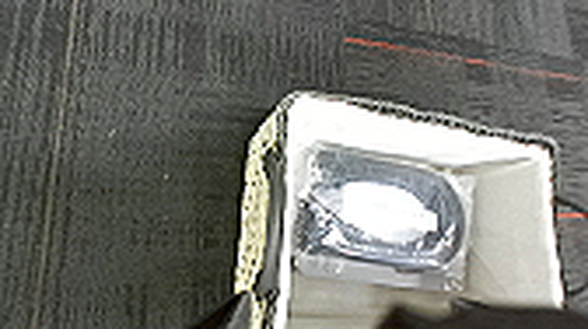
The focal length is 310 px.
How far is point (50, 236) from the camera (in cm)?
38.4
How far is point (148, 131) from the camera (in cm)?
44.4
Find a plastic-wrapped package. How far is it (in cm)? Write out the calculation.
Location: (383, 218)
Edge pixels: (374, 282), (389, 157)
Size in the image = √((389 − 374)² + (282 − 157)²) = 126 px
Real size ≈ 17.9 cm
Depth = focal length × real size ÷ size in the image = 310 × 17.9 ÷ 126 = 44.0 cm
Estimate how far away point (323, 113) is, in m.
0.354
